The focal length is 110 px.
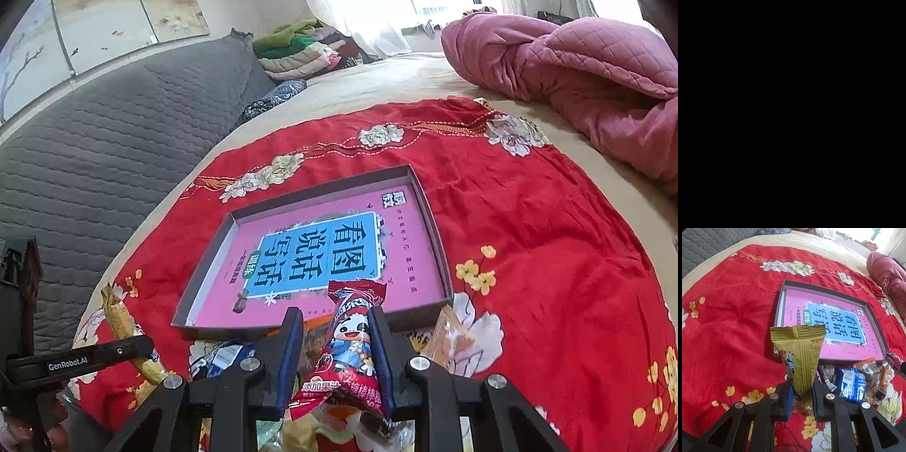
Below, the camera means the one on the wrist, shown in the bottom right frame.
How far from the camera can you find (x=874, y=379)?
0.584 ft

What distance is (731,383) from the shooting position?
155mm

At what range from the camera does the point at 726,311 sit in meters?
0.234

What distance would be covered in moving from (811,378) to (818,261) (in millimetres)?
574

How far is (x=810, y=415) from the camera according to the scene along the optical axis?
159 millimetres

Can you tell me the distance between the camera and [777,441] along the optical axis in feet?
0.391

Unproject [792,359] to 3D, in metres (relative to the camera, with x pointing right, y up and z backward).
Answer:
(-0.001, -0.014, -0.082)

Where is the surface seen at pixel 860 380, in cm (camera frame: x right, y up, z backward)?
(11.0, -6.9, -16.1)

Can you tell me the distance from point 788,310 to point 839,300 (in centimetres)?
18.8

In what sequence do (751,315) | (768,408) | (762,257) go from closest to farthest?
(768,408), (751,315), (762,257)

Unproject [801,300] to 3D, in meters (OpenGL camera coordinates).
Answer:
(0.018, 0.105, -0.298)

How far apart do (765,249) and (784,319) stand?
1.560ft

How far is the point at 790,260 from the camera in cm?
41.7

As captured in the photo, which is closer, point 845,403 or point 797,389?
point 845,403

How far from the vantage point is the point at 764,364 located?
0.595 ft

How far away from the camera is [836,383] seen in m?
0.156

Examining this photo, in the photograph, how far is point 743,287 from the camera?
268 millimetres

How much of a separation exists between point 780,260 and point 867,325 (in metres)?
0.422

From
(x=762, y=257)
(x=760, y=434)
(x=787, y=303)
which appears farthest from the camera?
(x=762, y=257)

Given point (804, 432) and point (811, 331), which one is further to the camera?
point (804, 432)

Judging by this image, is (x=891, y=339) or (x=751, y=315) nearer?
(x=751, y=315)

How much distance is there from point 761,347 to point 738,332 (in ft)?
0.181

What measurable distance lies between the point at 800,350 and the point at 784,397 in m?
0.036
